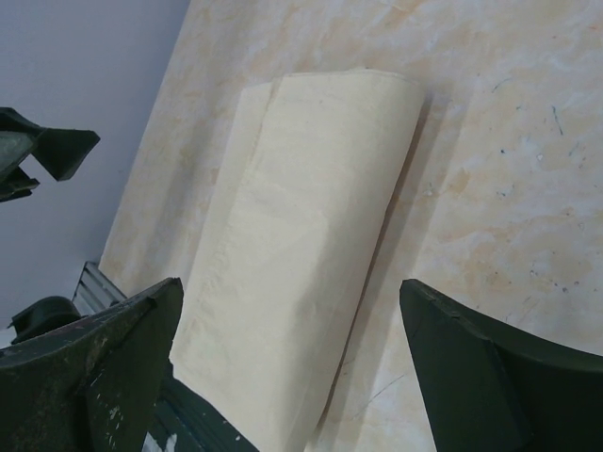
closest to cam between pixel (112, 266) and pixel (420, 151)?
Answer:
pixel (420, 151)
Let me know the depth of pixel (343, 315). [inches]
Answer:
11.9
Estimate the camera's range to pixel (311, 255). [inches]
Answer:
11.4
Which one's further back, pixel (220, 105) or pixel (354, 318)?
Answer:
pixel (220, 105)
Range to pixel (335, 423), in inches?
Answer:
12.5
Q: distance between pixel (335, 423) and pixel (420, 151), in inches?
Answer:
9.8
Say how far pixel (311, 255) is from pixel (112, 266). [inches]
Answer:
22.1
How much is the distance from pixel (220, 105) to pixel (354, 318), in inches?
Answer:
16.1
